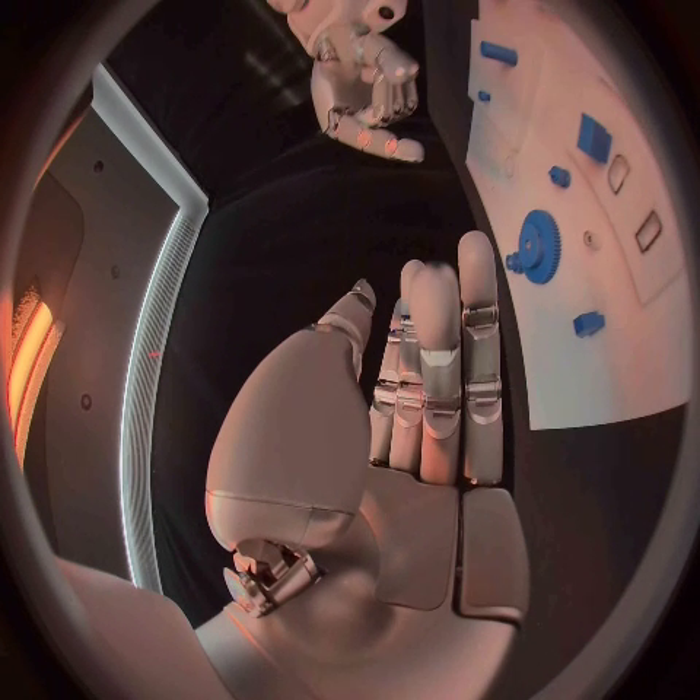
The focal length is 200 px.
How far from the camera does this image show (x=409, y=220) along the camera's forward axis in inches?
21.78

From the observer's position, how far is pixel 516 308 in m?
0.211

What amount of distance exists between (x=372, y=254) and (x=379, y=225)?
97mm

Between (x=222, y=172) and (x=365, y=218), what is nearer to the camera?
(x=365, y=218)

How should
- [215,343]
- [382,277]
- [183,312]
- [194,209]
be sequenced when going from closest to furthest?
[382,277], [215,343], [183,312], [194,209]

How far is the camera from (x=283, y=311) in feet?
1.996

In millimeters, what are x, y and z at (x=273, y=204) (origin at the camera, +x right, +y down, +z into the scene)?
(-374, -553, 795)

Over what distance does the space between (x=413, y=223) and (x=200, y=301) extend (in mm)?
997

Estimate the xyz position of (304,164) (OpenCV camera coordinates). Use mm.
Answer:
(-248, -761, 819)

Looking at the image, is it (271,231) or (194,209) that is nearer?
(271,231)

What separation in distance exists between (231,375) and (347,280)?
47.6 cm

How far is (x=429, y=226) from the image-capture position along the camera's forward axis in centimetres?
52.8

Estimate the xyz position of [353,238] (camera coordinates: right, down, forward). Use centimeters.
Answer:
(0.2, -28.9, 59.5)

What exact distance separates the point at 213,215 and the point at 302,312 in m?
1.165

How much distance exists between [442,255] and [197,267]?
1268 millimetres

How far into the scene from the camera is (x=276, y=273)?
0.664 metres

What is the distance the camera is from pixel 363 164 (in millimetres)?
687

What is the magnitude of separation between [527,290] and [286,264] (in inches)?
26.69

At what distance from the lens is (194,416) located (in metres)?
0.640

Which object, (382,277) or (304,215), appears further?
(304,215)

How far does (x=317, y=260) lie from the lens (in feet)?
2.022

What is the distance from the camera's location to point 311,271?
611 mm

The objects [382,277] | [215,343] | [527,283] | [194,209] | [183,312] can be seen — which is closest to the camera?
[527,283]
